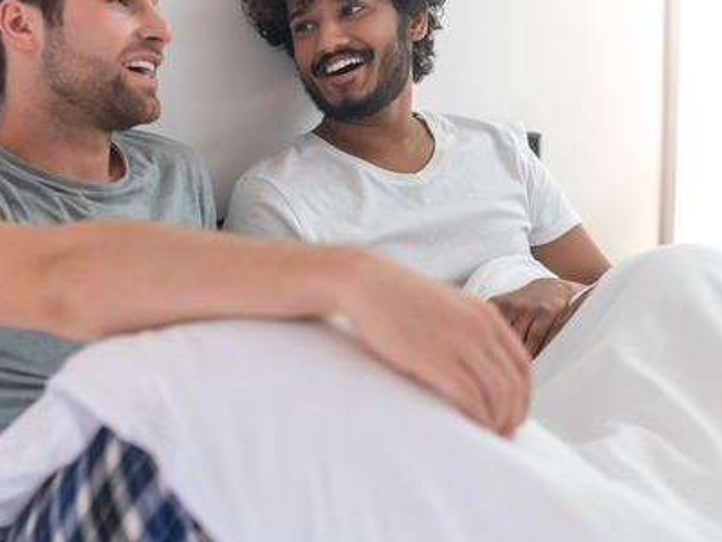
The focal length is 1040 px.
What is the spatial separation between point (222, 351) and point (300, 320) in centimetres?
8

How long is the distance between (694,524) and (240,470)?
1.14 ft

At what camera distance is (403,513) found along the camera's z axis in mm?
736

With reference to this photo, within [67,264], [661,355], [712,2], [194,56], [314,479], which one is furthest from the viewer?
[712,2]

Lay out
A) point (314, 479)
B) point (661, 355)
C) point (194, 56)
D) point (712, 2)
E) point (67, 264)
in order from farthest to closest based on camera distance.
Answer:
point (712, 2), point (194, 56), point (661, 355), point (67, 264), point (314, 479)

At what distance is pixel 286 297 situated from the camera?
2.69 feet

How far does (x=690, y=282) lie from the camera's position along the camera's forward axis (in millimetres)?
1147

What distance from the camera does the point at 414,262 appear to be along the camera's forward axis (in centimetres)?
168

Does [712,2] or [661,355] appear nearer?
[661,355]

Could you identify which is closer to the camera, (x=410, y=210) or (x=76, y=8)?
(x=76, y=8)

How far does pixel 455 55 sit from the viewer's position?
1.94 meters

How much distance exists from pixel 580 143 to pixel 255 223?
0.91 m

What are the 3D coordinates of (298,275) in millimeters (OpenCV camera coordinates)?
(-49, 3, 821)

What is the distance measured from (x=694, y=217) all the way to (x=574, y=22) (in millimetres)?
587

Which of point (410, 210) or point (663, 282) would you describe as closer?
point (663, 282)

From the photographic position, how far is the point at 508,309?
1461mm

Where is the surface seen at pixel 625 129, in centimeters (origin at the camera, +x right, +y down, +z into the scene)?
(58, -31, 226)

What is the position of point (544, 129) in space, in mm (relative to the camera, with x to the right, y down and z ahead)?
(376, -291, 2110)

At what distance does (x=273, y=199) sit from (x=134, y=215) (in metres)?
0.26

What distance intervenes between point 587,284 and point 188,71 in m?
0.82

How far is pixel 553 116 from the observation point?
83.5 inches

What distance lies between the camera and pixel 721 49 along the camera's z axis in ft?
7.59

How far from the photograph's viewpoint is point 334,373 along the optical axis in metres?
0.77
